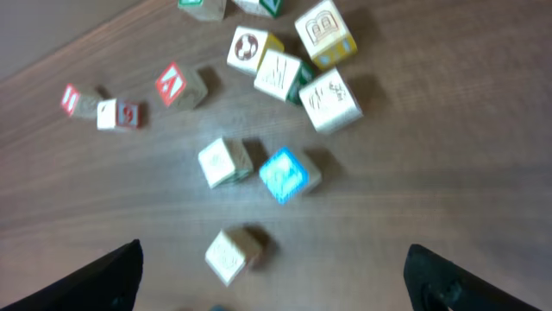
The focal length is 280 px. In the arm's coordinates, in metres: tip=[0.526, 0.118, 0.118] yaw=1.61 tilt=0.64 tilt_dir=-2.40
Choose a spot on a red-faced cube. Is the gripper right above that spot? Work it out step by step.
Red-faced cube: pixel (117, 111)
Where the gripper would land: (347, 208)
Gap right in the image ≈ -0.239 m
Gap up in the image ≈ 0.089 m
Image right, in the arm's axes = (cos(yaw), sin(yaw)) = (cos(1.61), sin(1.61)) = (-0.039, 0.999)
Image up, in the arm's axes = (-sin(yaw), cos(yaw)) = (-0.999, -0.039)
Move = gap right * image right + gap up * image up = -0.239 * (-0.039, 0.999) + 0.089 * (-0.999, -0.039) = (-0.080, -0.242) m
New position = tip + move = (0.526, 0.118) + (-0.080, -0.242) = (0.446, -0.124) m
Length of the move = sqrt((-0.080)^2 + (-0.242)^2) = 0.255 m
Lined up (within 0.02 m)? 0.255 >= 0.02, so no
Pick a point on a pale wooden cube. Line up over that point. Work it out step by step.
Pale wooden cube: pixel (254, 41)
Where the gripper would land: (347, 208)
Gap right in the image ≈ -0.064 m
Gap up in the image ≈ 0.128 m
Image right, in the arm's axes = (cos(yaw), sin(yaw)) = (cos(1.61), sin(1.61)) = (-0.039, 0.999)
Image up, in the arm's axes = (-sin(yaw), cos(yaw)) = (-0.999, -0.039)
Move = gap right * image right + gap up * image up = -0.064 * (-0.039, 0.999) + 0.128 * (-0.999, -0.039) = (-0.125, -0.069) m
New position = tip + move = (0.526, 0.118) + (-0.125, -0.069) = (0.401, 0.049) m
Length of the move = sqrt((-0.125)^2 + (-0.069)^2) = 0.143 m
Lined up before moving (within 0.02 m)? 0.143 >= 0.02, so no
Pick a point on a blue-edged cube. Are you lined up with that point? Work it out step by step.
Blue-edged cube: pixel (290, 174)
Where the gripper would land: (347, 208)
Gap right in the image ≈ -0.034 m
Gap up in the image ≈ 0.026 m
Image right, in the arm's axes = (cos(yaw), sin(yaw)) = (cos(1.61), sin(1.61)) = (-0.039, 0.999)
Image up, in the arm's axes = (-sin(yaw), cos(yaw)) = (-0.999, -0.039)
Move = gap right * image right + gap up * image up = -0.034 * (-0.039, 0.999) + 0.026 * (-0.999, -0.039) = (-0.025, -0.035) m
New position = tip + move = (0.526, 0.118) + (-0.025, -0.035) = (0.501, 0.083) m
Length of the move = sqrt((-0.025)^2 + (-0.035)^2) = 0.043 m
Lined up (within 0.02 m)? 0.043 >= 0.02, so no
